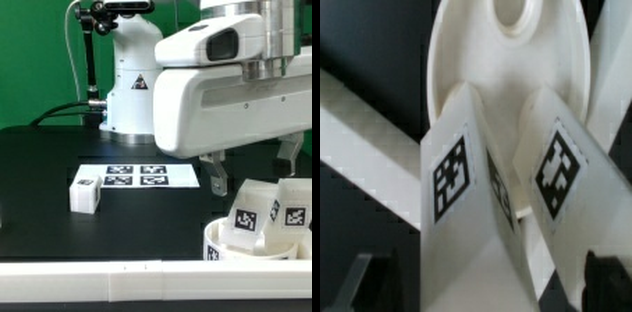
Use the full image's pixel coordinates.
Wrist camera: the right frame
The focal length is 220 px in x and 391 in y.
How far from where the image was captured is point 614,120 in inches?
5.65

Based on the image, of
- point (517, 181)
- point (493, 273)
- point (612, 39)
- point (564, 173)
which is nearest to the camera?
point (493, 273)

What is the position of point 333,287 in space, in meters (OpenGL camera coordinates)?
(-0.131, -0.068, -0.198)

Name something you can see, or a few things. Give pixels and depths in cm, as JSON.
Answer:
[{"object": "seat", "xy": [501, 63], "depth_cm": 15.3}]

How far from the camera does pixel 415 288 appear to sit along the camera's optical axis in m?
0.204

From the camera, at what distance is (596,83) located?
0.145 meters

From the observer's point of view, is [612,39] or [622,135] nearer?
[612,39]

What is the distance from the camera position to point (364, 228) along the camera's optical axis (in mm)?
187

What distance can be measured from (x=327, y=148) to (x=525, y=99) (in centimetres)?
13.1

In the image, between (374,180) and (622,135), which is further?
(622,135)

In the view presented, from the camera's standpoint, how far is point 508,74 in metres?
0.155

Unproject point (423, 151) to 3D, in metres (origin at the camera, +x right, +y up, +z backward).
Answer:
(-0.031, 0.001, -0.123)

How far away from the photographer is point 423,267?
0.090m

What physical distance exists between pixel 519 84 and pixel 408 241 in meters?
0.120

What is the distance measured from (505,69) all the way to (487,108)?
20 millimetres

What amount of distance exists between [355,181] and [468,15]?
9.5 centimetres

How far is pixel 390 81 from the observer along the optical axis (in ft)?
0.526

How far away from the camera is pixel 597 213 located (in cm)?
9.3
